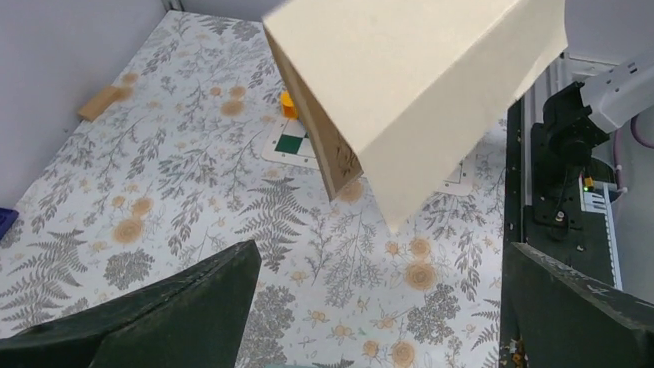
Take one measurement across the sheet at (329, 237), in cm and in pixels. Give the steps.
True size ≈ 69.6 cm
Opposite edges: (49, 165), (499, 281)
Size in pixels = √((499 − 49)² + (281 − 165)²) = 465 px
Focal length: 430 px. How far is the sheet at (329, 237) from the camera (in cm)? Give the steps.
Depth = focal length × true size ÷ size in pixels = 430 × 69.6 ÷ 465 = 64.4 cm
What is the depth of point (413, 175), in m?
0.228
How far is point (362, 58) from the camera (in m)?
0.191
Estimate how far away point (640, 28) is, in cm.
78.6
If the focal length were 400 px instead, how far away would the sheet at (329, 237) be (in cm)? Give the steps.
Depth = focal length × true size ÷ size in pixels = 400 × 69.6 ÷ 465 = 59.9 cm
